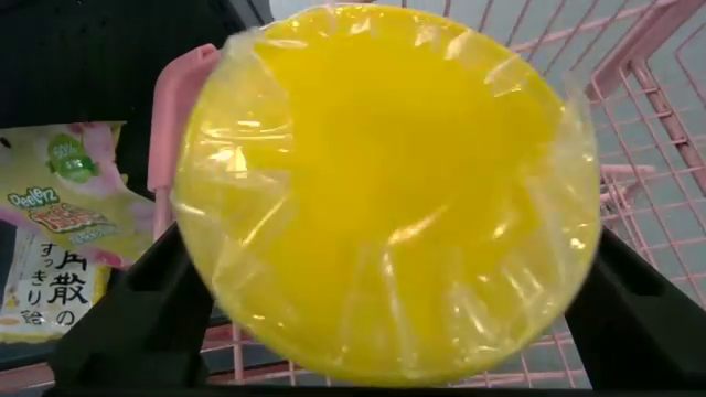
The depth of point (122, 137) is 9.3 inches.
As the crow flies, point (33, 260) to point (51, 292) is 1.9 inches.
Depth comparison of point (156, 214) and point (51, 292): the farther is point (51, 292).
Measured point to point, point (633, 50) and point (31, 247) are 25.8 inches apart.
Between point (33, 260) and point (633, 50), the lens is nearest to point (633, 50).
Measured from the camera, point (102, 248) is 13.0 inches away.
